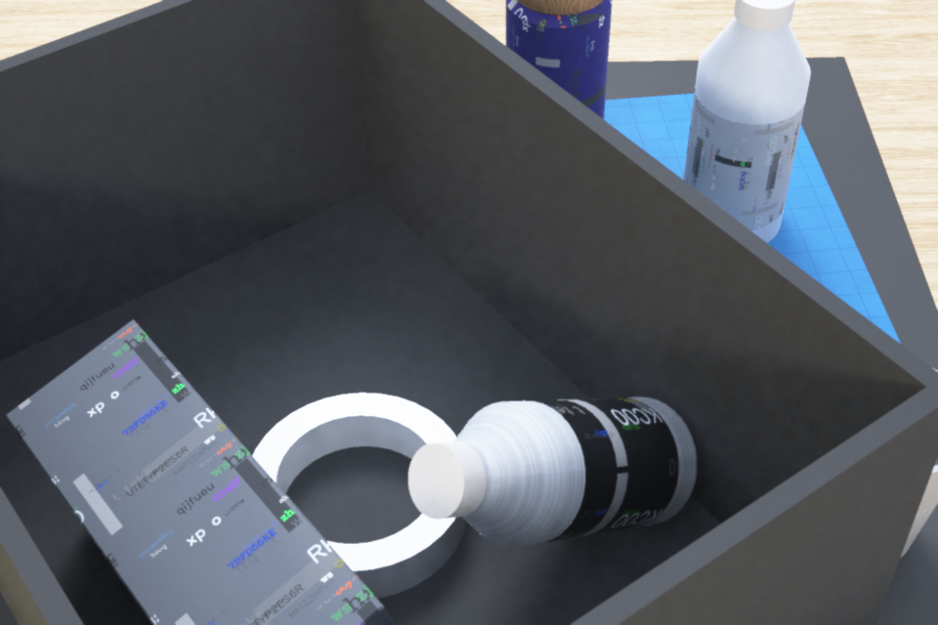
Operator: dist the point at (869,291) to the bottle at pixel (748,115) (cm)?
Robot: 12.7 cm
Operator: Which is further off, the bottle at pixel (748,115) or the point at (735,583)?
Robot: the bottle at pixel (748,115)
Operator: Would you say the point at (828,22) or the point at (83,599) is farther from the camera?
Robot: the point at (828,22)
